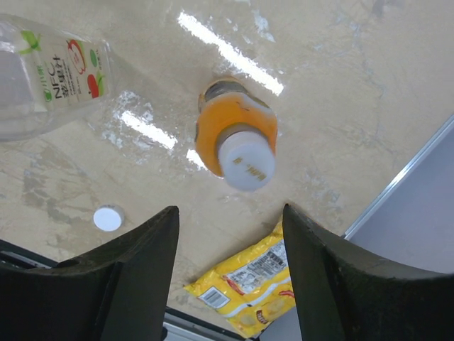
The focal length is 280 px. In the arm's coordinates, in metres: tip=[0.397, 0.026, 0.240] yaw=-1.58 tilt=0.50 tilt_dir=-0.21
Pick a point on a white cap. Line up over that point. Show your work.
White cap: at (245, 155)
Going straight down, the gripper lands at: (212, 120)
Error right in the image ≈ 0.011 m
Error up in the image ≈ 0.022 m, ignoring height (the point only appears below the landing spot because of the viewpoint)
Image right, in the arm's axes = (cos(yaw), sin(yaw)) = (cos(-1.58), sin(-1.58)) = (-0.009, -1.000)
Image up, in the arm's axes = (-sin(yaw), cos(yaw)) = (1.000, -0.009)
Move = error right · image right + error up · image up = 0.011 · (-0.009, -1.000) + 0.022 · (1.000, -0.009) = (0.022, -0.011) m
New position = tip + move = (0.397, 0.026) + (0.022, -0.011) = (0.419, 0.015) m
Length of the move = √(0.022² + (-0.011)²) = 0.025 m
Lined up before moving (within 0.02 m)? 0.025 ≥ 0.02, so no
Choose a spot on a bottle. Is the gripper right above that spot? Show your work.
Bottle: at (237, 126)
Going straight down, the gripper lands at: (212, 120)
Error right in the image ≈ 0.009 m
Error up in the image ≈ 0.035 m, ignoring height (the point only appears below the landing spot because of the viewpoint)
Image right, in the arm's axes = (cos(yaw), sin(yaw)) = (cos(-1.58), sin(-1.58)) = (-0.009, -1.000)
Image up, in the arm's axes = (-sin(yaw), cos(yaw)) = (1.000, -0.009)
Move = error right · image right + error up · image up = 0.009 · (-0.009, -1.000) + 0.035 · (1.000, -0.009) = (0.035, -0.009) m
New position = tip + move = (0.397, 0.026) + (0.035, -0.009) = (0.432, 0.017) m
Length of the move = √(0.035² + (-0.009)²) = 0.036 m
Lined up (within 0.02 m)? 0.036 ≥ 0.02, so no
